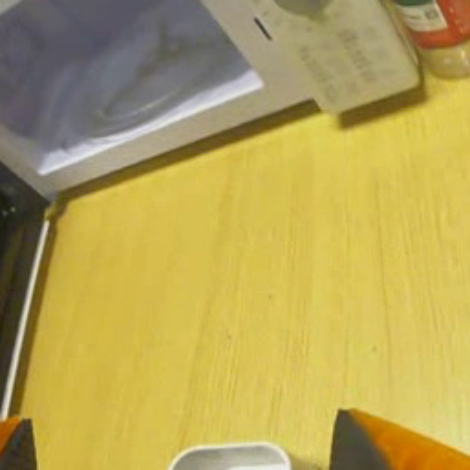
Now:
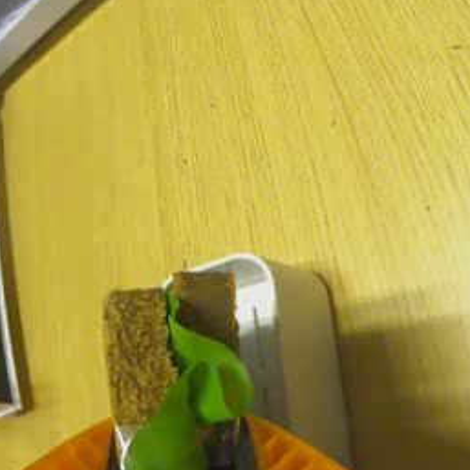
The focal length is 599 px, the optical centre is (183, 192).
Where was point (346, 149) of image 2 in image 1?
[370, 371]
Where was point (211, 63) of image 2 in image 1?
[277, 254]
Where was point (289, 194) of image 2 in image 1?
[306, 396]
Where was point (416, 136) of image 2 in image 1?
[434, 378]
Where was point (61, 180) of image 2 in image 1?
[96, 308]
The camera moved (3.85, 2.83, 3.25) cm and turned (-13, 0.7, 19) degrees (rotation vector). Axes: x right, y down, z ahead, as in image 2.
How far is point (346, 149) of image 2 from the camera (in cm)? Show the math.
Match in image 1: (370, 371)
Lens distortion: too large to triangulate
Estimated depth ≈ 28.6 cm
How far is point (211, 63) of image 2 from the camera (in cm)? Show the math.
Match in image 1: (277, 254)
Lens distortion: too large to triangulate
Estimated depth ≈ 36.1 cm
